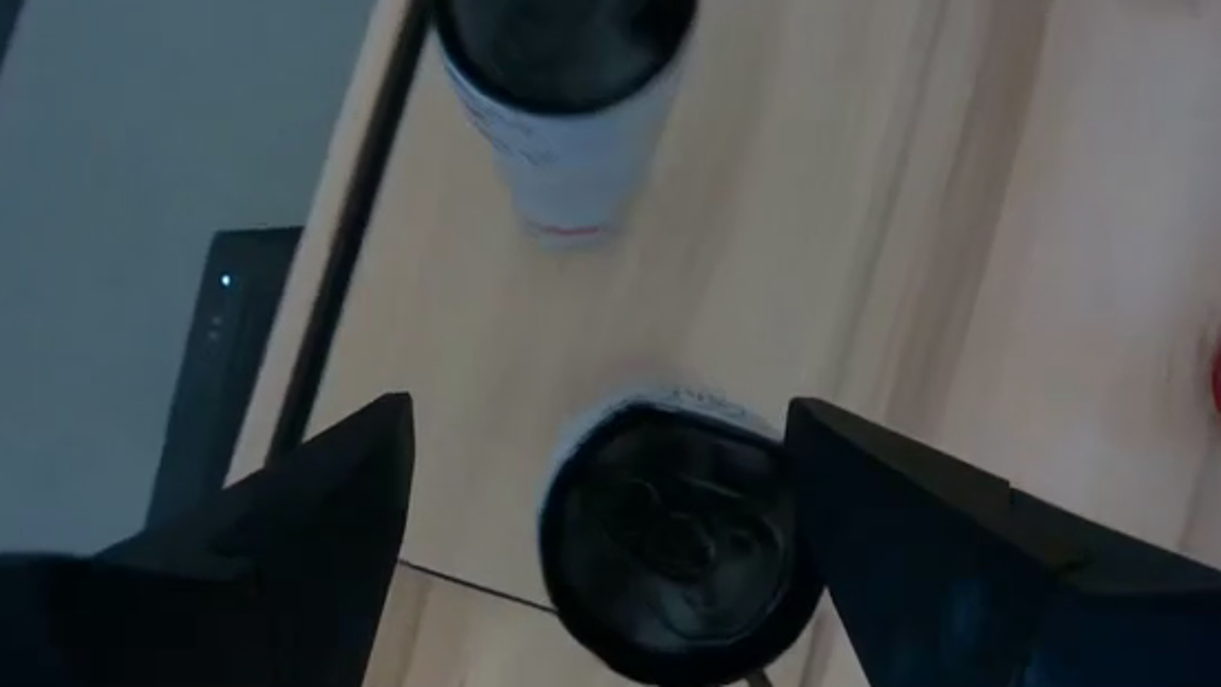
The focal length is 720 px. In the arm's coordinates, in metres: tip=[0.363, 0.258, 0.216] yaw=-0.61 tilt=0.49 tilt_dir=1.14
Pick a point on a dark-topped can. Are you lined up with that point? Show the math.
Dark-topped can: at (678, 548)
Spot straight below the gripper: (622, 431)
Offset right in the image ≈ 0.010 m
Offset up in the image ≈ -0.022 m
Image right, in the arm's axes = (cos(yaw), sin(yaw)) = (cos(-0.61), sin(-0.61)) = (0.820, -0.573)
Image up, in the arm's axes = (-sin(yaw), cos(yaw)) = (0.573, 0.820)
Move = offset right · image right + offset up · image up = 0.010 · (0.820, -0.573) + (-0.022) · (0.573, 0.820) = (-0.004, -0.024) m
New position = tip + move = (0.363, 0.258) + (-0.004, -0.024) = (0.359, 0.234) m
Length of the move = √((-0.004)² + (-0.024)²) = 0.024 m
Lined up (within 0.02 m)? 0.024 ≥ 0.02, so no
